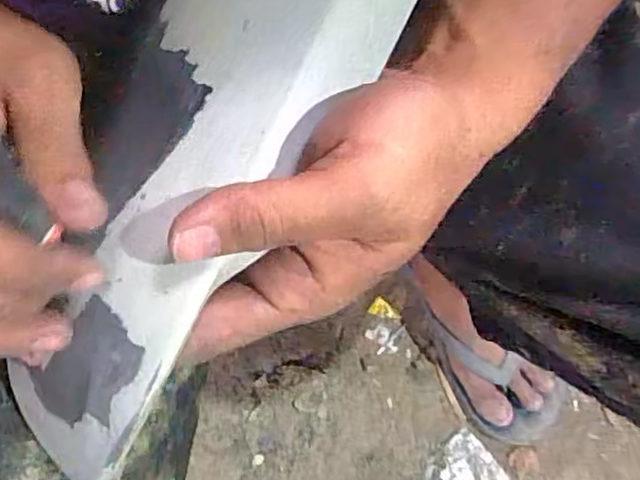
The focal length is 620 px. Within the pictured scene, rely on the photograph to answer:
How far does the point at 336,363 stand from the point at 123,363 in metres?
0.542

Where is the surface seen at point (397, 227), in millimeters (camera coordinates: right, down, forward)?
(23, -5, 210)

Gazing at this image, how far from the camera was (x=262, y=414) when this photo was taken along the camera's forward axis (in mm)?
710

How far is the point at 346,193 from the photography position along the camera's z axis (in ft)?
0.657

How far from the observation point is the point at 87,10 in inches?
11.42

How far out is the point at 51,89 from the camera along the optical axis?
196mm

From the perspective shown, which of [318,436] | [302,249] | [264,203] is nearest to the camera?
[264,203]

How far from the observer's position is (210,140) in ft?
0.725

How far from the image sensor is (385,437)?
2.387ft

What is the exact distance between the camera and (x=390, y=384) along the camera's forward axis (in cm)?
74.5

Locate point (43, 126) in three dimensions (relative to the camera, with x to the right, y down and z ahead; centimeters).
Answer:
(-9.0, -3.7, 18.8)

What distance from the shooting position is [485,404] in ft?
2.415

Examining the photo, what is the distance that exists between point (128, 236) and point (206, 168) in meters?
0.037

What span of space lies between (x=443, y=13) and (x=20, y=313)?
202 millimetres

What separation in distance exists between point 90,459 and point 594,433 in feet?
2.194

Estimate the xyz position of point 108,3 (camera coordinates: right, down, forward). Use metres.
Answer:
(-0.106, -0.120, 0.291)

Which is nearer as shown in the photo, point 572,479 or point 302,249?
point 302,249

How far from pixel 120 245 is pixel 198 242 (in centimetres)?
3.6

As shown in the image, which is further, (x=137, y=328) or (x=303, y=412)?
(x=303, y=412)

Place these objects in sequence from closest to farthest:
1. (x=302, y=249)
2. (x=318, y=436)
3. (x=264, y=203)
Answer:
(x=264, y=203), (x=302, y=249), (x=318, y=436)

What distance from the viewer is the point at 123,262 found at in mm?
212

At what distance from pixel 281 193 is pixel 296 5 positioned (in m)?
0.087

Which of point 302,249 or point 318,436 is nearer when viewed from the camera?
point 302,249
